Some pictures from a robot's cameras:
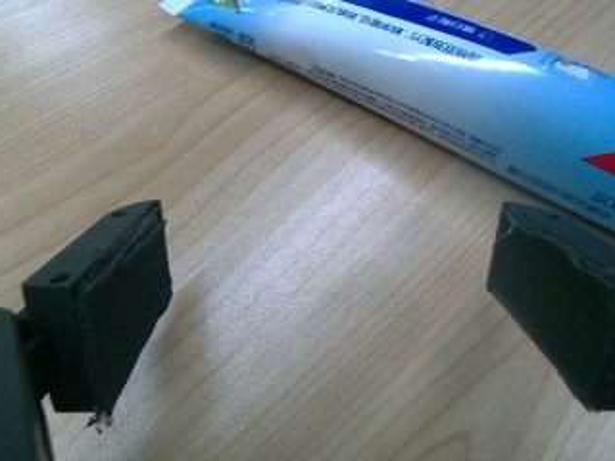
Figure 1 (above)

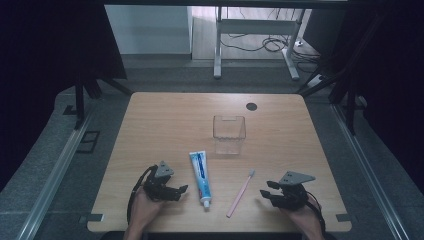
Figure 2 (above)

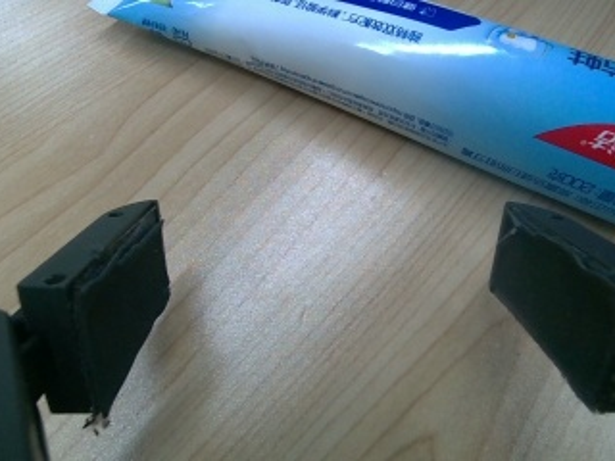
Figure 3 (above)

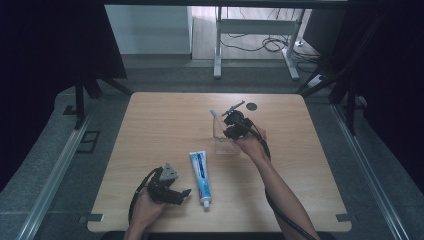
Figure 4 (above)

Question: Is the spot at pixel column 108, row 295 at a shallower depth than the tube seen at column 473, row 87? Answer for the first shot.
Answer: yes

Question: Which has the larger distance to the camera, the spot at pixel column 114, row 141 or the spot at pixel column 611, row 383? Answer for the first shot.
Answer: spot at pixel column 114, row 141

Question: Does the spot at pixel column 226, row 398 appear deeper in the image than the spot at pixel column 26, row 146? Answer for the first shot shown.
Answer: no

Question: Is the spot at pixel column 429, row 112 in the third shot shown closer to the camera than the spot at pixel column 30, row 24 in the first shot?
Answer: yes

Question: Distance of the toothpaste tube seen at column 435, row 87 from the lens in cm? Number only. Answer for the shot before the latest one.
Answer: 11.2

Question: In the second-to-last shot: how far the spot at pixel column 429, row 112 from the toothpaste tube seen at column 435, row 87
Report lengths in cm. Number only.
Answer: 0.7

